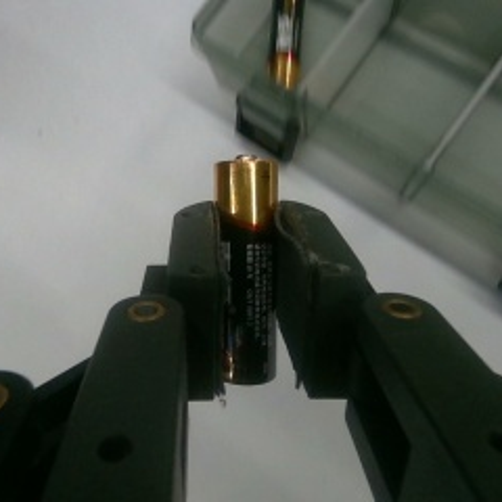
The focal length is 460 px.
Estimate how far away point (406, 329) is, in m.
0.066
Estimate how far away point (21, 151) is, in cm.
22.5
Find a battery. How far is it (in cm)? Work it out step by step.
Position in the image: (245, 176)
Endpoints: (246, 155), (246, 383)
Span in the image = 383 - 155 = 228 px
Actual span ≈ 4.7 cm
Depth = focal length * actual span / span in the image = 460 * 4.7 / 228 = 9.5 cm
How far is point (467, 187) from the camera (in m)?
0.178
